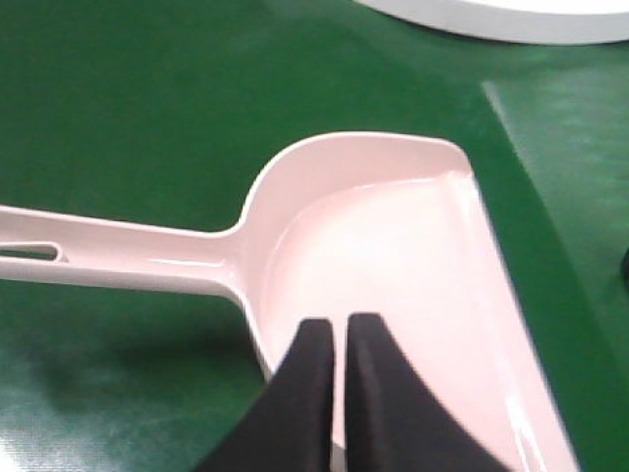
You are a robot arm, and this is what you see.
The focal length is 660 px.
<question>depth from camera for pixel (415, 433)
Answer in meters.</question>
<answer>~0.080 m</answer>
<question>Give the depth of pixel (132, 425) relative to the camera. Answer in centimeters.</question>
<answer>~33.3 cm</answer>
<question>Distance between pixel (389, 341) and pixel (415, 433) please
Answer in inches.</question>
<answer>~1.2 in</answer>
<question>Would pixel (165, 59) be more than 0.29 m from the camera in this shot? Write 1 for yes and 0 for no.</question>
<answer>1</answer>
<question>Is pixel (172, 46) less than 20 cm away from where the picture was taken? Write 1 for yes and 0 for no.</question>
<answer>0</answer>
